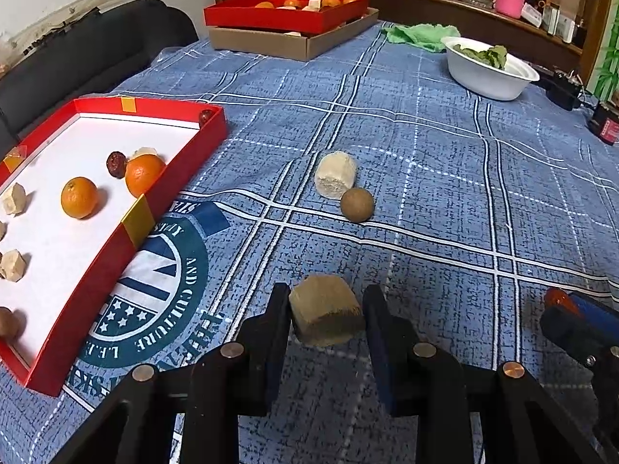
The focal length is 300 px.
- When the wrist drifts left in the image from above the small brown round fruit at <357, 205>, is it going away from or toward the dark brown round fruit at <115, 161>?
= toward
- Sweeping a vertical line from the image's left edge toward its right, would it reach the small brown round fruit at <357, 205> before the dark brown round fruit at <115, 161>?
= no
